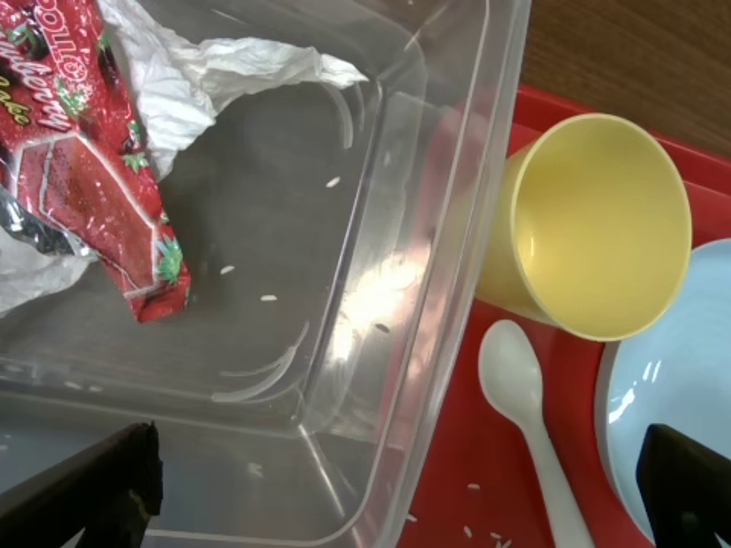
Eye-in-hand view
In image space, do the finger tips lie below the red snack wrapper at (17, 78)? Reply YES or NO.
YES.

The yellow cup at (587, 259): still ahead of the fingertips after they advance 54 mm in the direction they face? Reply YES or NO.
YES

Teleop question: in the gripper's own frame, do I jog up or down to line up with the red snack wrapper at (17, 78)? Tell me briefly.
Go up.

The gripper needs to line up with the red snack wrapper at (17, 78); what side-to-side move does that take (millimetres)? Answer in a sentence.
Centering the tool tip on the red snack wrapper at (17, 78) calls for a sideways translation of 124 mm to the left.

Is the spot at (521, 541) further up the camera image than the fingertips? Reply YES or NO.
NO.

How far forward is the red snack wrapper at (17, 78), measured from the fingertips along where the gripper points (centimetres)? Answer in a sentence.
Moving straight along its axis, the tool tip reaches the level of the red snack wrapper at (17, 78) after 9.9 cm.

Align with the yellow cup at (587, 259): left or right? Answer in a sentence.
With respect to the fingers, the yellow cup at (587, 259) is located on the right.

